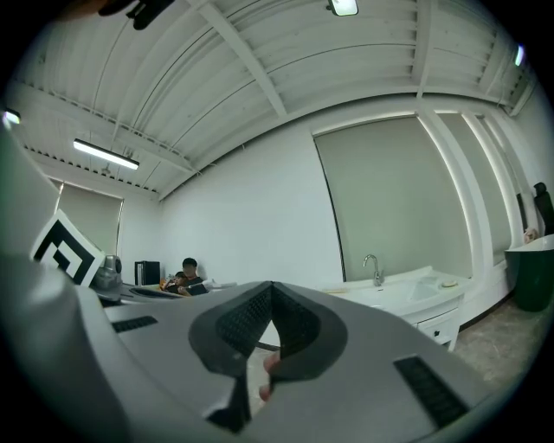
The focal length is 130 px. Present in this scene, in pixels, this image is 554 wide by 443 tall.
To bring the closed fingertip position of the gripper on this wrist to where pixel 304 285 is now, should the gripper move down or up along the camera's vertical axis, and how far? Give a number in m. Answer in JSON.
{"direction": "down", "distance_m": 0.553}

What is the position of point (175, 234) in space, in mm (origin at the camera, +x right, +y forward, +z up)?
(-2080, 2291, -310)

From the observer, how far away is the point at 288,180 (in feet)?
4.483

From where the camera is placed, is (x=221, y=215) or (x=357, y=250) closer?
(x=357, y=250)

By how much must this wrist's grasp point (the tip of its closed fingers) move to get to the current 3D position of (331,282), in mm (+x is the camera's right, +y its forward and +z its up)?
(486, 901, -486)

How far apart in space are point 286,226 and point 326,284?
65.6cm

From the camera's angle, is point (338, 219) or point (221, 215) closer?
point (338, 219)

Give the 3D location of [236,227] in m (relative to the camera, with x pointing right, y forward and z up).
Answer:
(-0.485, 1.564, -0.089)

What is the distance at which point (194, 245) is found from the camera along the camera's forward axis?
1913mm

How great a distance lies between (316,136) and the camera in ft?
4.796

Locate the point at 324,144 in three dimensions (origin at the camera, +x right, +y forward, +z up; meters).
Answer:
(0.586, 1.414, 0.918)

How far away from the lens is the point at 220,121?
4.654ft

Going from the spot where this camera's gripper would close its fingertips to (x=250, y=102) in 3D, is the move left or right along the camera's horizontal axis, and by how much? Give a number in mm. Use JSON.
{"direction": "left", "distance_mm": 298}

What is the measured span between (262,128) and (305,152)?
686 mm

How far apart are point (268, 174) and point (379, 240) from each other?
136.5cm

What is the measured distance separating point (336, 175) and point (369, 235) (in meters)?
0.712

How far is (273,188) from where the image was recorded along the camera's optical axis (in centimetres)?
143.4

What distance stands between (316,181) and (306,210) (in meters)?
0.314

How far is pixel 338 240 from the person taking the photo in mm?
1054

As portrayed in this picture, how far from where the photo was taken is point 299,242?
1.204m

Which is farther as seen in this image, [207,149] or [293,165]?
[207,149]

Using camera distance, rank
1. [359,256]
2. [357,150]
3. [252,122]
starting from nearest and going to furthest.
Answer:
[359,256]
[357,150]
[252,122]

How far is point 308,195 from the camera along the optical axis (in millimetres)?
1243

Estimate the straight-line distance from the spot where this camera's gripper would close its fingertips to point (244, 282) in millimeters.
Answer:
1481

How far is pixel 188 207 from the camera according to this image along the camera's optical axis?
219.8 centimetres

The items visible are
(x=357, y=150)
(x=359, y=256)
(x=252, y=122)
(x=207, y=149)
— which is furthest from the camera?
(x=207, y=149)

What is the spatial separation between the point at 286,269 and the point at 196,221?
169.5 centimetres
